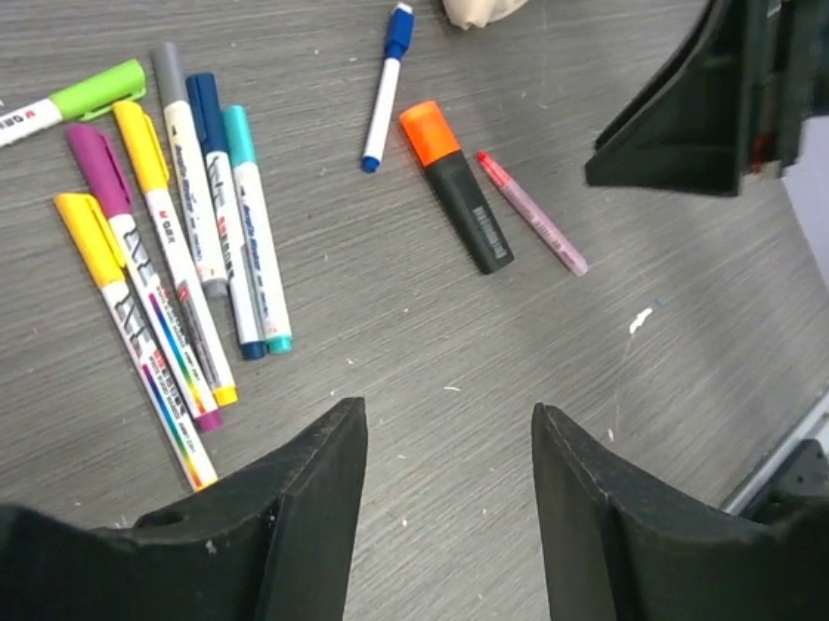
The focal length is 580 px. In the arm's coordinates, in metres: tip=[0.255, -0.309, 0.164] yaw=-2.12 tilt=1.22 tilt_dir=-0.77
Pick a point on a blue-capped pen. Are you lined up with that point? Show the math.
Blue-capped pen: pixel (401, 28)
Where the gripper would land if lowered vertically: (285, 457)
Error right in the image ~ 0.039 m
Error up in the image ~ 0.250 m
Image right, in the arm's axes = (cos(yaw), sin(yaw)) = (cos(-2.12), sin(-2.12)) = (-0.522, -0.853)
Image up, in the arm's axes = (-sin(yaw), cos(yaw)) = (0.853, -0.522)
Move = error right * image right + error up * image up = 0.039 * (-0.522, -0.853) + 0.250 * (0.853, -0.522) = (0.193, -0.164) m
Target = tip + move = (0.255, -0.309) + (0.193, -0.164) = (0.448, -0.473) m
Length of the move = sqrt(0.193**2 + (-0.164)**2) = 0.253 m
Lined up (within 0.02 m)? 0.253 >= 0.02, so no
